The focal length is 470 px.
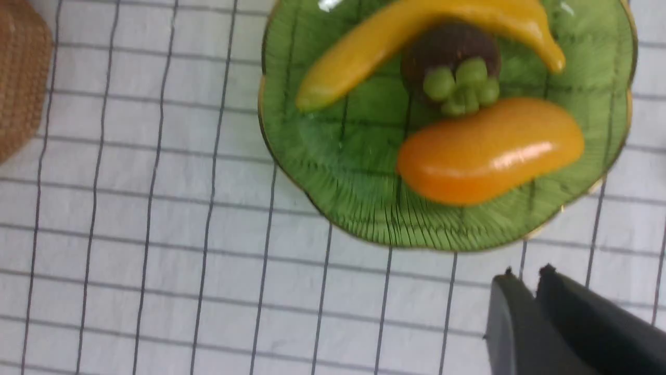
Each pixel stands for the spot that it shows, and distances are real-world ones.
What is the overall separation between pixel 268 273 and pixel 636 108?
29.4 centimetres

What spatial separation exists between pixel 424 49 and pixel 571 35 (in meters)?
0.11

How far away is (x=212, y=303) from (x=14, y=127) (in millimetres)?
202

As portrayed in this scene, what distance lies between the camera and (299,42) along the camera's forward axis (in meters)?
0.34

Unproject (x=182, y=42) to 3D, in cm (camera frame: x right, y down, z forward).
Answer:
(-12.6, -12.0, 37.3)

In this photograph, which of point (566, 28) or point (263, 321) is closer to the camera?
point (566, 28)

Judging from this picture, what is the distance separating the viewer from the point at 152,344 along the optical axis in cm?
37.8

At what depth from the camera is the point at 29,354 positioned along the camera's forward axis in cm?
39.0

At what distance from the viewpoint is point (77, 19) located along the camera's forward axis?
1.258ft

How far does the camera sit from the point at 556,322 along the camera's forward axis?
0.09 meters

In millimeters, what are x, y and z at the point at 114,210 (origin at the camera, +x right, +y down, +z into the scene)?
(-183, 11, 380)

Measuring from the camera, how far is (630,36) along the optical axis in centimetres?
30.5

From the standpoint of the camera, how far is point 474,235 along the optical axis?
0.32 metres

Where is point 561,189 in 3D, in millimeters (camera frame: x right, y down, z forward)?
(144, -4, 312)

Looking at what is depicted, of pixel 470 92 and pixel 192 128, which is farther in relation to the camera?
pixel 192 128

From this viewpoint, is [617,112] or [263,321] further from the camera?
[263,321]

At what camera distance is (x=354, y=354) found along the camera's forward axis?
1.183 feet

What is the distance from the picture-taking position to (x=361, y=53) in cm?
31.6

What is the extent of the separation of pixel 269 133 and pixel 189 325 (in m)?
0.17

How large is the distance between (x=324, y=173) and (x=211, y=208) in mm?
96

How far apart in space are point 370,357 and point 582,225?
0.601 ft
